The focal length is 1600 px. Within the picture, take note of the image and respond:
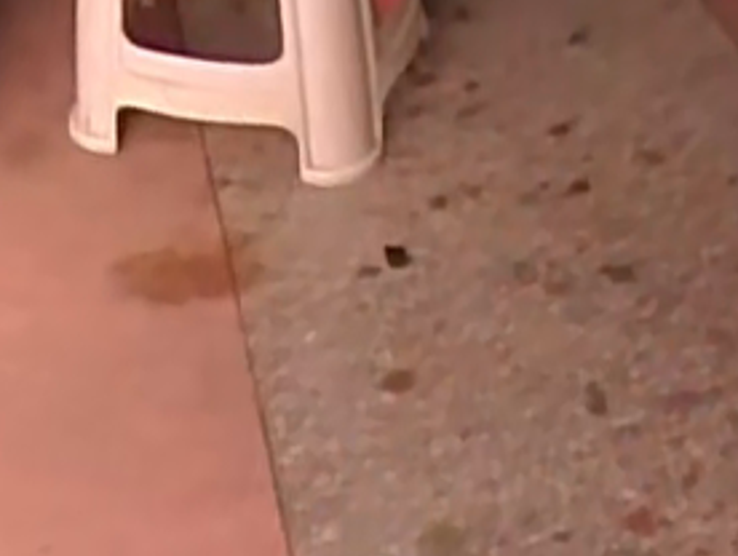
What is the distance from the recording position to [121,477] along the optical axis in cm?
119.3

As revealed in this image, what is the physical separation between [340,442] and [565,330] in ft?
0.755

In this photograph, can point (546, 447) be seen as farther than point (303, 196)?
No

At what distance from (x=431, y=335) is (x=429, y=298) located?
0.146 feet

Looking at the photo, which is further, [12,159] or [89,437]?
[12,159]

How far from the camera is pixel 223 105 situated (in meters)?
1.515

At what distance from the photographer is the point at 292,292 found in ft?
4.526

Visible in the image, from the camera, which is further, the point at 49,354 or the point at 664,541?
the point at 49,354

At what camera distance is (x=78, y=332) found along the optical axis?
1.329m

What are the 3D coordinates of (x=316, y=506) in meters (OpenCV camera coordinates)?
(-0.039, 0.169, 1.192)

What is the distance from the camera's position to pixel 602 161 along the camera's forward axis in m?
1.539

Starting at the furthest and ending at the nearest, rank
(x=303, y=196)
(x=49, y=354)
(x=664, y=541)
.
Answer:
(x=303, y=196) > (x=49, y=354) > (x=664, y=541)

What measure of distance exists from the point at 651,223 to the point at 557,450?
311 millimetres

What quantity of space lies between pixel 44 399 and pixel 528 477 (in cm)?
38.0

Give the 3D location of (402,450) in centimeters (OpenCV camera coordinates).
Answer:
(2.5, 13.2, 124.0)

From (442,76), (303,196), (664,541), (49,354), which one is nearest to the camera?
(664,541)

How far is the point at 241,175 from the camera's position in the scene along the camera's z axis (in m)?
1.520

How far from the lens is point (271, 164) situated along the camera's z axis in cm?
152.0

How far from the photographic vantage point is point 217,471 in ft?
3.978

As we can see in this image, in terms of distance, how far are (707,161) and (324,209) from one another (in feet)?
1.201

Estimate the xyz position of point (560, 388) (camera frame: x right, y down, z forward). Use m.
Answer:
(0.152, 0.088, 1.293)

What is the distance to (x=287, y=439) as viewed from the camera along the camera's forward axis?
124.3cm

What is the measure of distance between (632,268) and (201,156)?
43.0 cm
